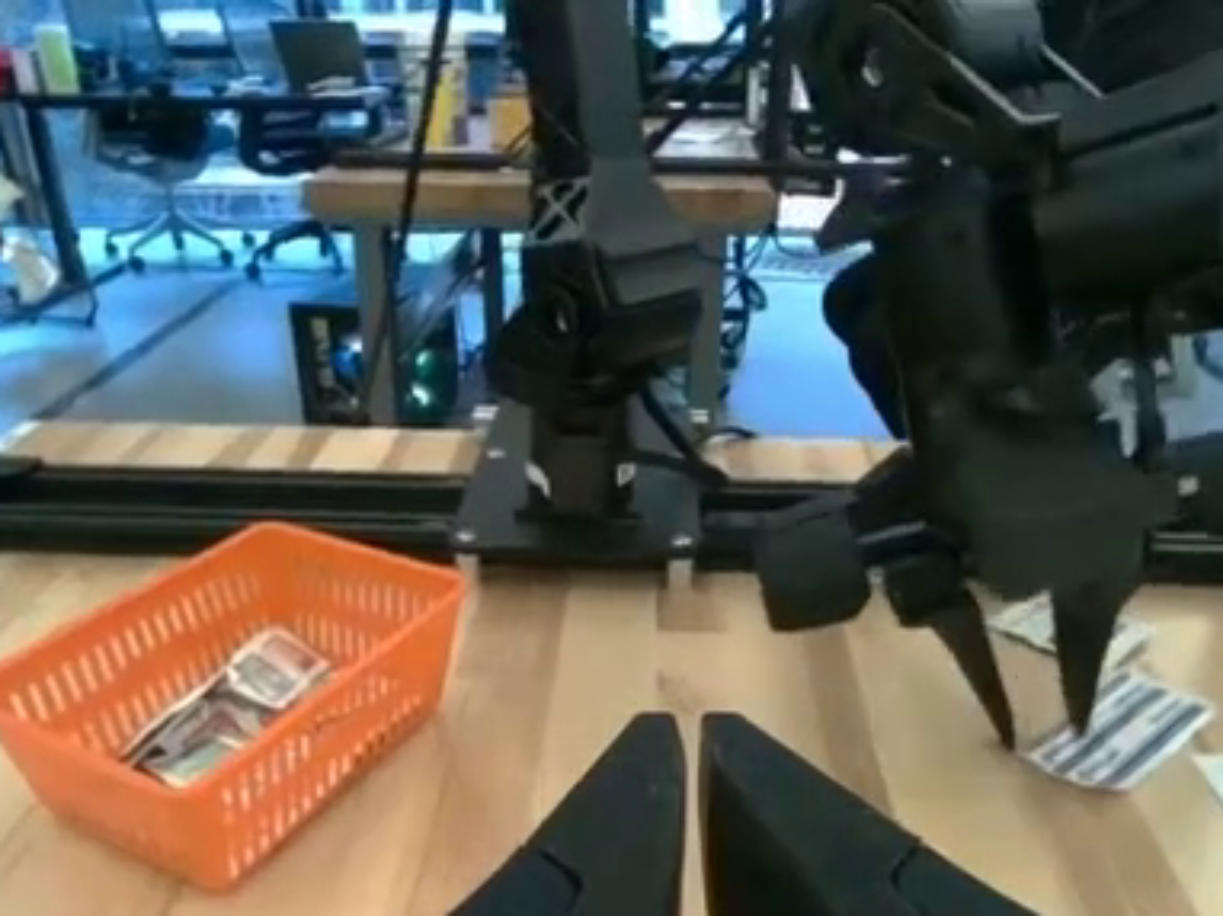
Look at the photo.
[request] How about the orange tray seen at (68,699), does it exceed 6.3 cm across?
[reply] yes
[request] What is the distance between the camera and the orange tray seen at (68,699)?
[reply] Around 39.0 cm.
